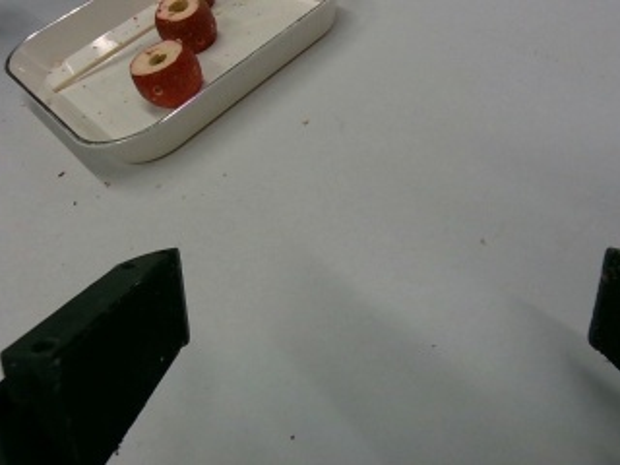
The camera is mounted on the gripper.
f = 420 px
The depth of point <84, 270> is 6.5 in.
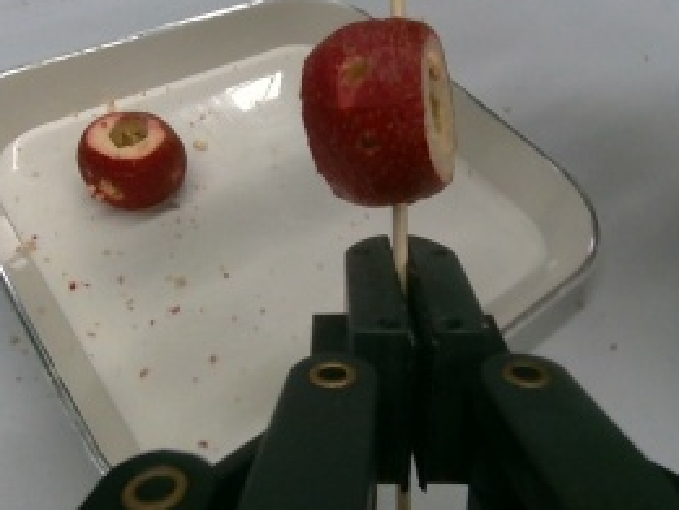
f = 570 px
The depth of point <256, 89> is 8.0 in.
